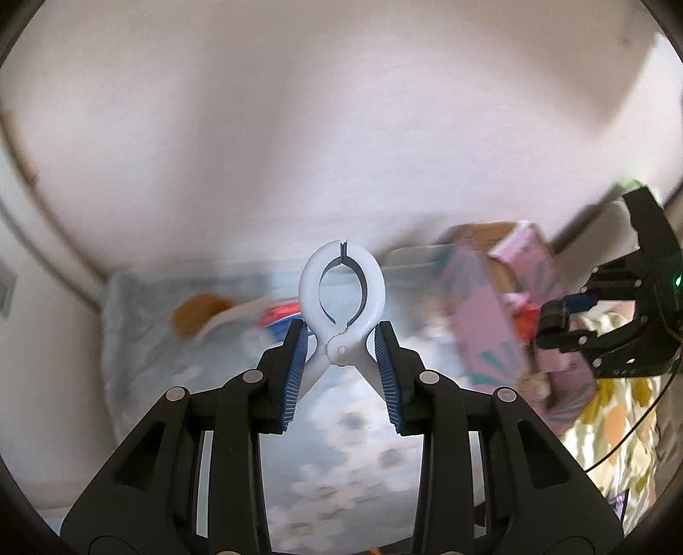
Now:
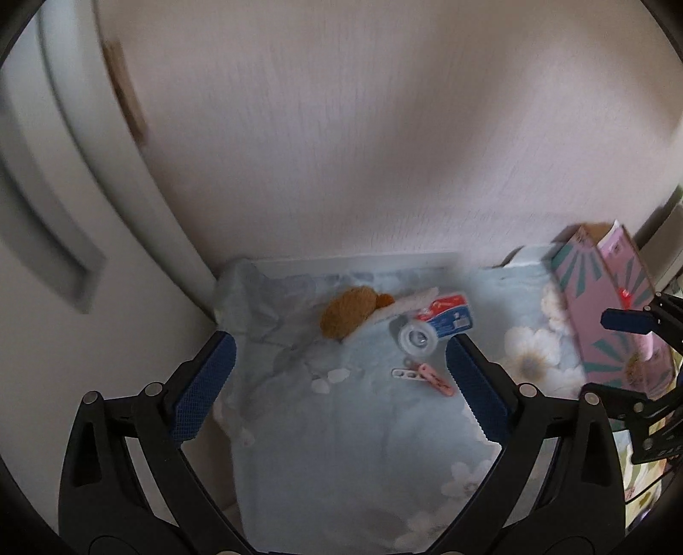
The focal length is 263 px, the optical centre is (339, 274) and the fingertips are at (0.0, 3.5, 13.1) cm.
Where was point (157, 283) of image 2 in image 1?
[55, 291]
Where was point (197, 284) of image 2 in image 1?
[87, 290]
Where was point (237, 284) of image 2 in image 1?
[117, 290]
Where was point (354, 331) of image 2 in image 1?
[199, 333]
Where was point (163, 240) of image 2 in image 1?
[55, 258]
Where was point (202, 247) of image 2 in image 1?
[89, 259]
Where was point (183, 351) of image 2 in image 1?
[79, 347]
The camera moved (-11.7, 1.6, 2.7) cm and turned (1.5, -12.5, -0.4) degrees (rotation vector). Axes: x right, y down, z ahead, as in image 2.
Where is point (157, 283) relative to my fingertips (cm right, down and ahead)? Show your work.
Same point in image 1: (55, 291)
Lens distortion: too large to triangulate
Depth ≈ 21.6 cm
Right of the camera ≈ -18.1 cm
Down from the camera ≈ 0.9 cm
From the fingertips = (right, down, depth) - fingertips = (-18.1, 0.9, 21.6) - (0.0, 3.5, 13.1) = (-18.1, -2.6, 8.5) cm
Between the fingers? no
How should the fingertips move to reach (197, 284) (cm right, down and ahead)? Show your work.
Same point in image 1: (87, 290)
Lens distortion: too large to triangulate
Depth ≈ 26.6 cm
Right of the camera ≈ -16.0 cm
Down from the camera ≈ 1.2 cm
From the fingertips = (right, down, depth) - fingertips = (-16.0, 1.2, 26.6) - (0.0, 3.5, 13.1) = (-16.0, -2.3, 13.5) cm
Between the fingers? no
